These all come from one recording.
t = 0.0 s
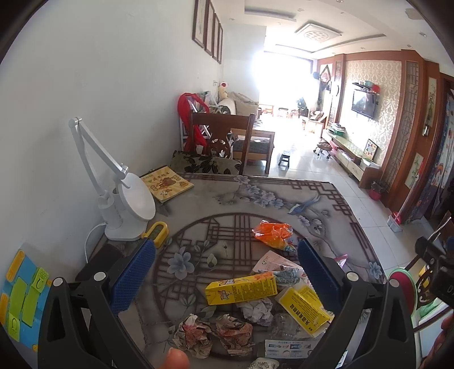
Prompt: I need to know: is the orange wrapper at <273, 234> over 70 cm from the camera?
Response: nope

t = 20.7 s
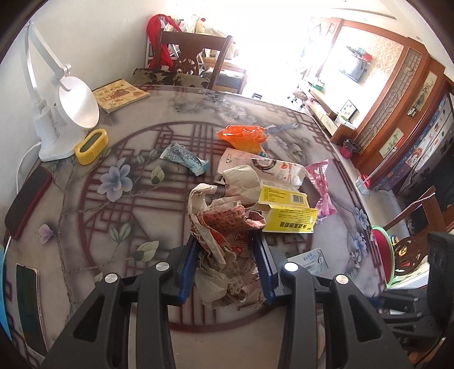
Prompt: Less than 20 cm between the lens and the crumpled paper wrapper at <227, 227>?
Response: yep

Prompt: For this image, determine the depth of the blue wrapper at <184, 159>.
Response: 30.2 cm from the camera.

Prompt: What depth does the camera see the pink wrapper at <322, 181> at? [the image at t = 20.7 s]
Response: Its depth is about 32.5 cm.

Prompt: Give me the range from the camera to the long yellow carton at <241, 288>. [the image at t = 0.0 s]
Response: The long yellow carton at <241, 288> sits about 28.1 cm away.

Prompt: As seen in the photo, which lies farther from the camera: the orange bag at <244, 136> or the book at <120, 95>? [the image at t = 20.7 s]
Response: The book is further.

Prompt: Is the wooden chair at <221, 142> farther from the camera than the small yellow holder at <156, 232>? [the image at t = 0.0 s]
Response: yep

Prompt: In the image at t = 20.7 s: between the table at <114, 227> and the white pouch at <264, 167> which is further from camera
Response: The white pouch is more distant.

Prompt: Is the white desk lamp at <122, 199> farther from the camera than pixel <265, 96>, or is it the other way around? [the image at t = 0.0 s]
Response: Pixel <265, 96> is further.

